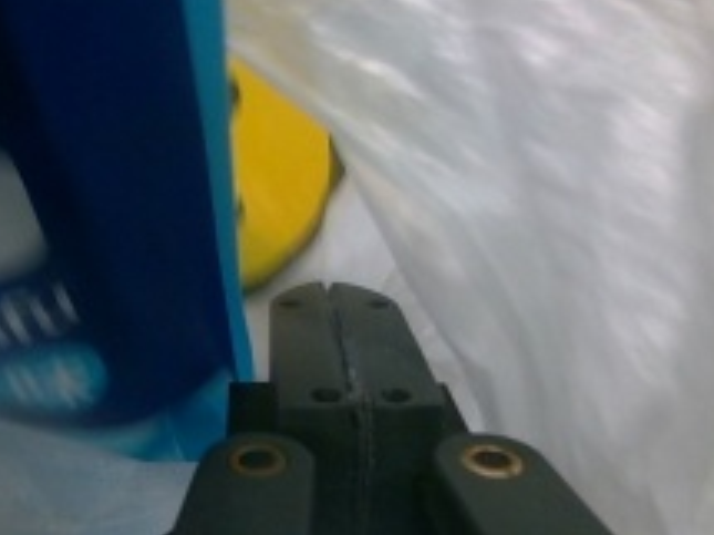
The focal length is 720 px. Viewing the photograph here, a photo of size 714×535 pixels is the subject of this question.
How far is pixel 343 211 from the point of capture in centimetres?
22.8

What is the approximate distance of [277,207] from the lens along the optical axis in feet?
0.721

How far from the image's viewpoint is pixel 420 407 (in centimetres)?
8.0

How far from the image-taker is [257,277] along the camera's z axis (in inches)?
8.27

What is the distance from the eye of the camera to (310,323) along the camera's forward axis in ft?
0.331

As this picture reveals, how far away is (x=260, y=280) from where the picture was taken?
212mm

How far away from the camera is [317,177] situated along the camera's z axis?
22.6 centimetres

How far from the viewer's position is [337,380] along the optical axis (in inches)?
3.35
